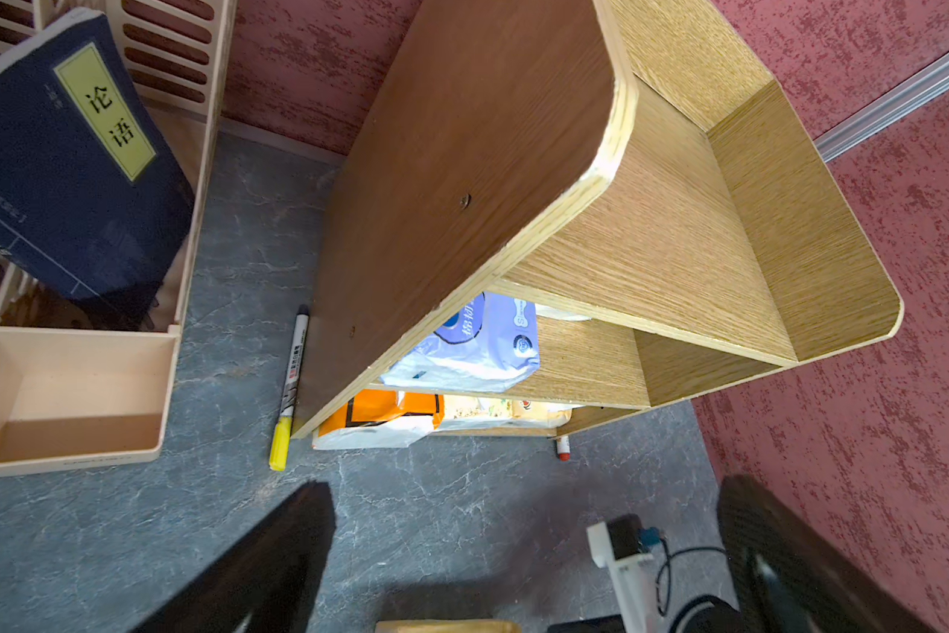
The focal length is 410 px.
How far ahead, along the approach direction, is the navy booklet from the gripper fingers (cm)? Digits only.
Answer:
19.7
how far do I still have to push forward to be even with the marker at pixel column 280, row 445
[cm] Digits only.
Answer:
18.9
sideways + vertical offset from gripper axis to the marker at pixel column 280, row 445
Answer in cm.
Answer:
21.6 left / 20.1 down
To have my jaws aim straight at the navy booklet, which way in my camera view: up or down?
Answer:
up
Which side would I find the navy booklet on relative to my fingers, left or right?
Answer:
left
